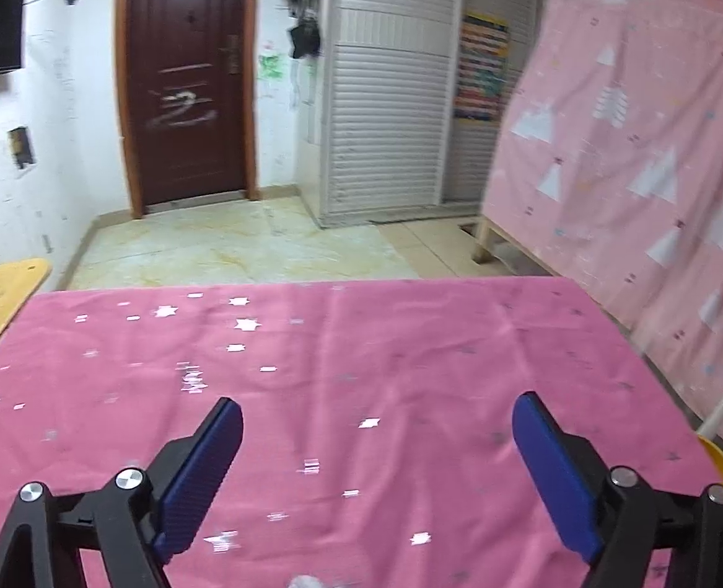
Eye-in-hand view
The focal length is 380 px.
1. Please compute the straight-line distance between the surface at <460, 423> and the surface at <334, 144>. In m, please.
Approximately 1.91 m.
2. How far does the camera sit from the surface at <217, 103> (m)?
That's 2.14 m.
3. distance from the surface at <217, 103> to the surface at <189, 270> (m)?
I'd say 1.18 m.
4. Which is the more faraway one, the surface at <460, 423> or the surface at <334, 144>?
My answer is the surface at <334, 144>.
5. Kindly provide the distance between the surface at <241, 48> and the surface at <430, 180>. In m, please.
roughly 1.50 m
